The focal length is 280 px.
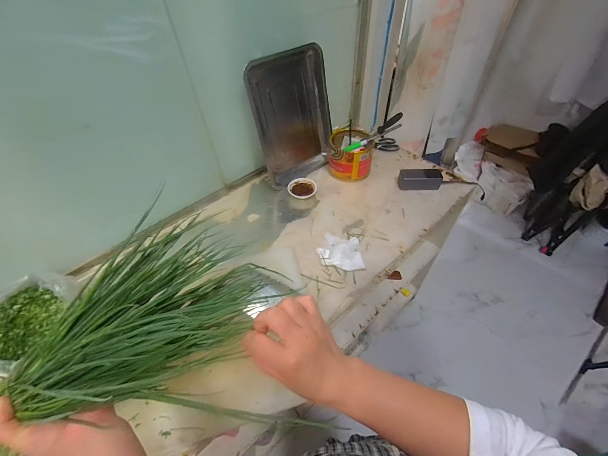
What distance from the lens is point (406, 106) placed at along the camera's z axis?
1209 mm

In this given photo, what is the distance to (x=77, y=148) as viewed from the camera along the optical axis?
567 millimetres

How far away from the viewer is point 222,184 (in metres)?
0.838

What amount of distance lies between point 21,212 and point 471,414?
2.660 feet

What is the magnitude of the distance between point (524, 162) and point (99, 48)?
6.304 feet

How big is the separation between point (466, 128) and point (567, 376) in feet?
4.493

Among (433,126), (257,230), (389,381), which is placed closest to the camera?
(389,381)

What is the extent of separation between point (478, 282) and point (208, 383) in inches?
61.39

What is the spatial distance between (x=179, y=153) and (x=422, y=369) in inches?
50.41

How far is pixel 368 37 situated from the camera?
2.977ft

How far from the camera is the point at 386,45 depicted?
3.124 feet

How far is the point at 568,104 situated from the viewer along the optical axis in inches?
57.61

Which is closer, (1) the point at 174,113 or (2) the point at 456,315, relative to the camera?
(1) the point at 174,113

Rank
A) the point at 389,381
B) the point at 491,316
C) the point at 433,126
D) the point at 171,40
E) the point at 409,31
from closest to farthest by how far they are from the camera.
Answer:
the point at 389,381, the point at 171,40, the point at 409,31, the point at 491,316, the point at 433,126

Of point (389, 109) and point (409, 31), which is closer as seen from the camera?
point (409, 31)

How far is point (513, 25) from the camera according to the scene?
1.511m

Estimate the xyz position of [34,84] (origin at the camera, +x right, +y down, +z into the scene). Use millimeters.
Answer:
(-475, -253, 487)

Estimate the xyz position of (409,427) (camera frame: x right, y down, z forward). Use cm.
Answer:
(11.0, 20.7, 28.8)

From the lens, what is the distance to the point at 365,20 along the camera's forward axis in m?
0.875

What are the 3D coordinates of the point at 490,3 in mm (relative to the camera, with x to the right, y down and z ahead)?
(837, -1009, 1245)

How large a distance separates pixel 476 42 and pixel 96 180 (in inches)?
65.35

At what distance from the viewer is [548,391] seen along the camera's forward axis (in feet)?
3.824

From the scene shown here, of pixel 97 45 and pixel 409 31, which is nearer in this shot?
pixel 97 45
